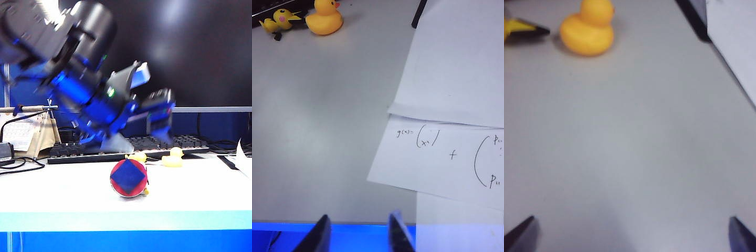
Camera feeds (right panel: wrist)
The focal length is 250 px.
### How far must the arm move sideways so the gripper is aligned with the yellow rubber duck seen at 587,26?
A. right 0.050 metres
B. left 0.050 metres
B

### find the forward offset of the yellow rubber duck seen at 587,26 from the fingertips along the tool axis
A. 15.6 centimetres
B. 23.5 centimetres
A

